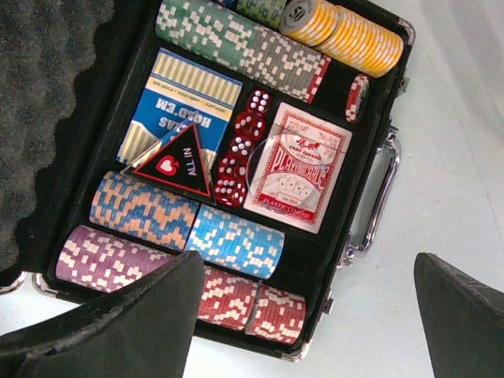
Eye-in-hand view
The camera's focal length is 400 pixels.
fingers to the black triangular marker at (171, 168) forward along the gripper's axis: 5.2 in
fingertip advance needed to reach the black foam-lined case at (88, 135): 5.3 in
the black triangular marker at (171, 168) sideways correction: 3.9 in to the left
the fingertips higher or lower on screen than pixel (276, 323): higher
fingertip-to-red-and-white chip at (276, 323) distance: 6.7 in
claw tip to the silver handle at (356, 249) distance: 7.8 in
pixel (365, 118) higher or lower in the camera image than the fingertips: higher
